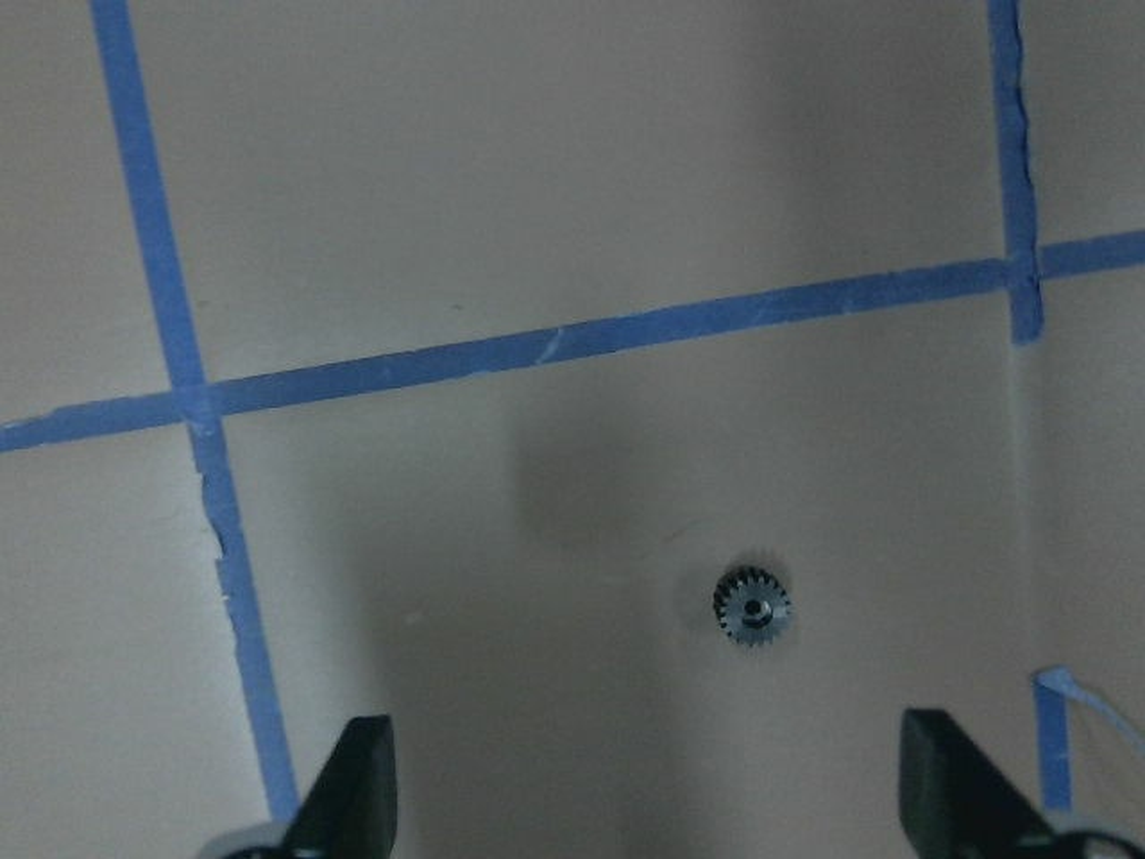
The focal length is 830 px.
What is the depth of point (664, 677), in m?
0.26
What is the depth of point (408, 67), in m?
0.23
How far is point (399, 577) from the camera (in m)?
0.25
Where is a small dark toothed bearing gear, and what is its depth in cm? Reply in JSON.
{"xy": [754, 603], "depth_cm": 24.8}
